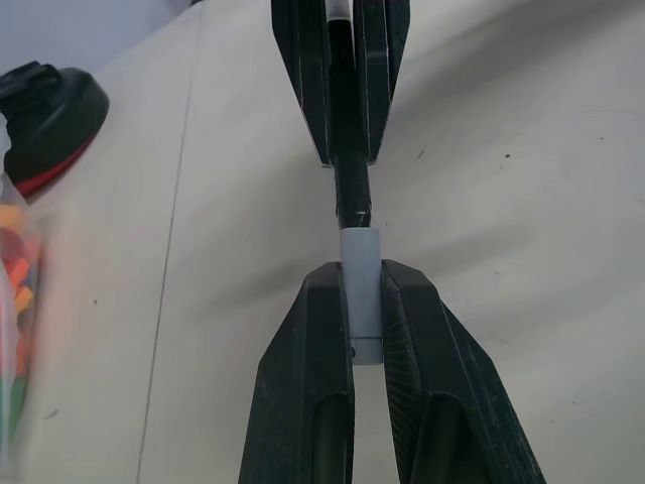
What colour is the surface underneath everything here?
The surface is off-white.
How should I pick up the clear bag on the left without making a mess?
Hold it by the top with the opening kept upright so the colourful pieces inside don't spill out.
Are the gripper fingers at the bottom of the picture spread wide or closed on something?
Closed on something
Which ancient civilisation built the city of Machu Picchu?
The Inca
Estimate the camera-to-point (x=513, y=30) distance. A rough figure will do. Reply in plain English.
Estimated at 0.23m.
